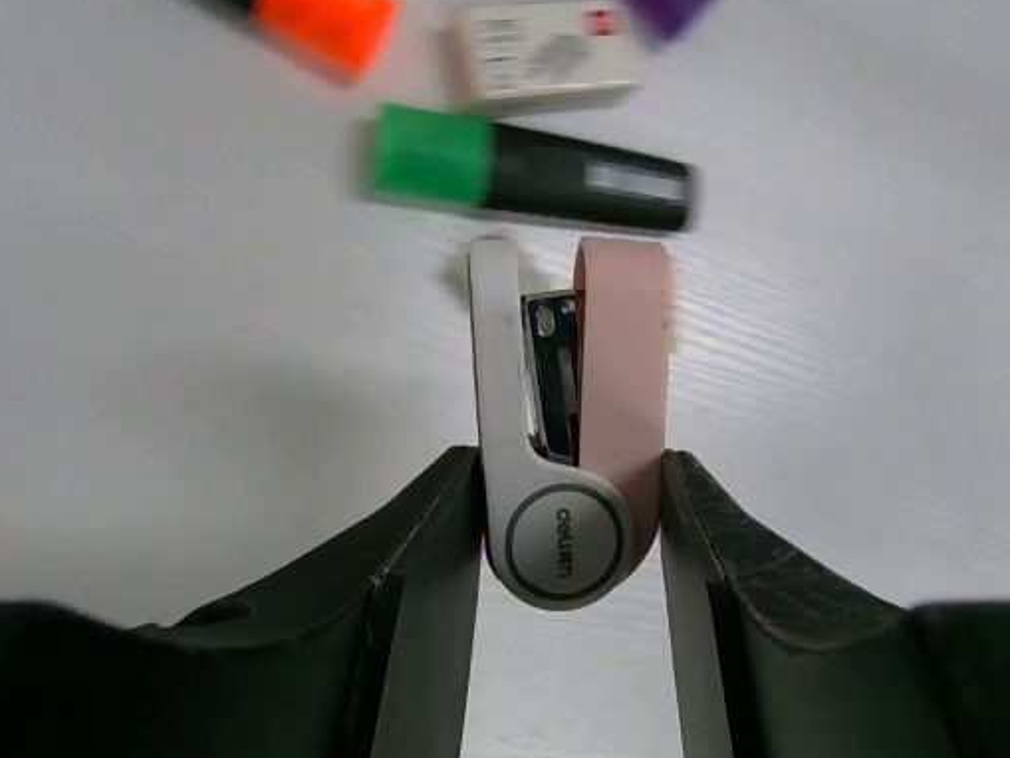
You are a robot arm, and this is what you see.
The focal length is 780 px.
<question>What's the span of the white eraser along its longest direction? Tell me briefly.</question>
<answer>The overall length of the white eraser works out to 6.0 centimetres.</answer>
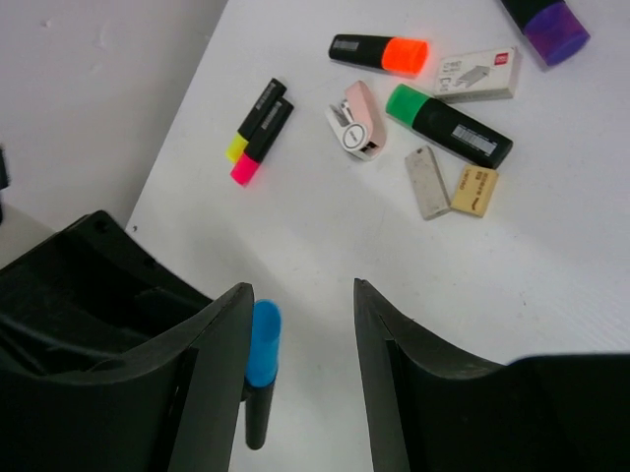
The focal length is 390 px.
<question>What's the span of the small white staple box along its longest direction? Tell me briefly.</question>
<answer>The overall length of the small white staple box works out to 5.6 centimetres.</answer>
